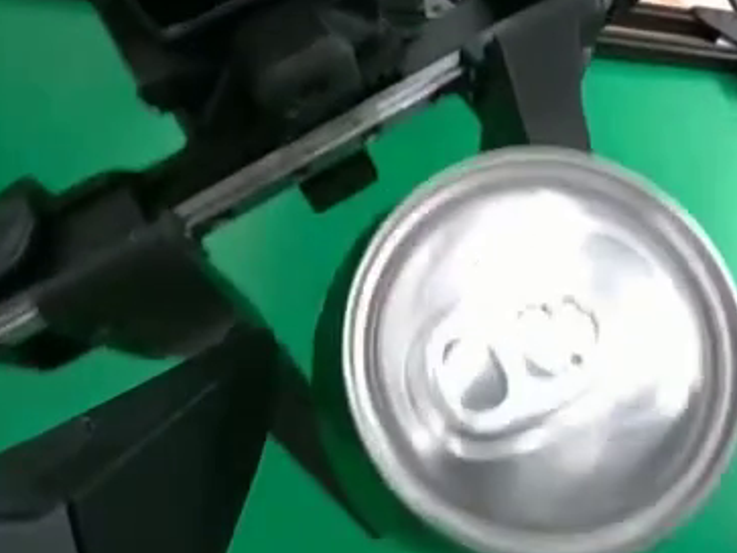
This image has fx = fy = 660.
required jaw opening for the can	0.06 m
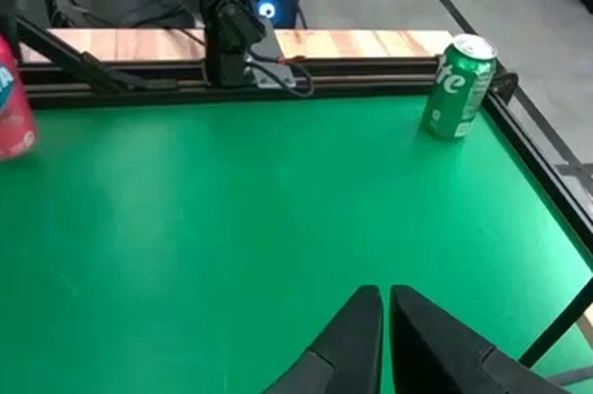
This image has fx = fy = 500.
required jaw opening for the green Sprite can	0.06 m
